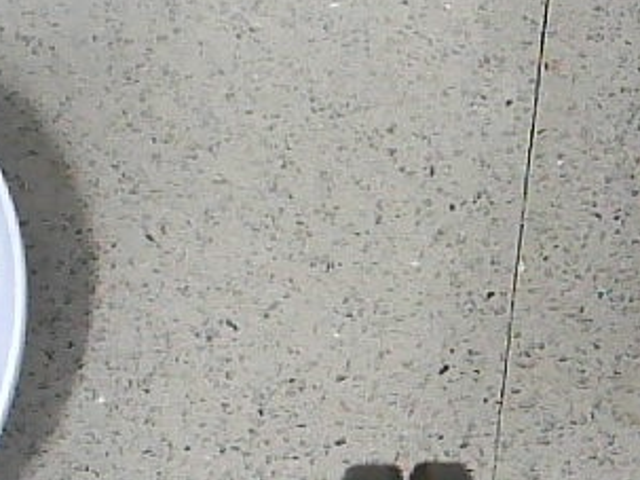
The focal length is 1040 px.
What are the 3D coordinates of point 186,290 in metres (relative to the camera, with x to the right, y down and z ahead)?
(-0.043, 0.017, 0.345)

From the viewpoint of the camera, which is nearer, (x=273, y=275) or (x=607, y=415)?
(x=607, y=415)

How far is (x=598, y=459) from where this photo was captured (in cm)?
30.6

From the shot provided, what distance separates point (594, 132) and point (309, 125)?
0.10 meters

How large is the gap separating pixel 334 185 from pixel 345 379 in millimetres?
68

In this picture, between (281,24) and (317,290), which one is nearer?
(317,290)

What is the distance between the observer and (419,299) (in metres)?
0.33

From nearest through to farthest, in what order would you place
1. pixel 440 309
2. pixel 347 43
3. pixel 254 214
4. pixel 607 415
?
pixel 607 415 → pixel 440 309 → pixel 254 214 → pixel 347 43

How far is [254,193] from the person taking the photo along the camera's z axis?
0.36m

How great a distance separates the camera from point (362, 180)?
0.35m

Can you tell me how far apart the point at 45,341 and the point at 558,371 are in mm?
164

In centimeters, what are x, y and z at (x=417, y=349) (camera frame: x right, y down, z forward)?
(3.1, 3.5, 32.7)

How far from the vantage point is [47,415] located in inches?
13.11

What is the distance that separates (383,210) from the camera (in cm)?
34.8

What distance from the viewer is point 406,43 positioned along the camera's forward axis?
0.37 meters

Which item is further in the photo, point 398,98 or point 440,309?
point 398,98

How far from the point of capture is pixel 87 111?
376 millimetres

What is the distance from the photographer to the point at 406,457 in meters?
0.31

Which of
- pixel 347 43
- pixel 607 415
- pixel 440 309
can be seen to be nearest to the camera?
pixel 607 415

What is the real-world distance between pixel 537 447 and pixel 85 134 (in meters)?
0.19

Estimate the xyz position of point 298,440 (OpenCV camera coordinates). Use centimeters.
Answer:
(-0.6, 6.2, 32.0)

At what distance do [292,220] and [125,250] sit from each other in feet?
0.18

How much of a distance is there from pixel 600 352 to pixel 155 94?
0.18 metres
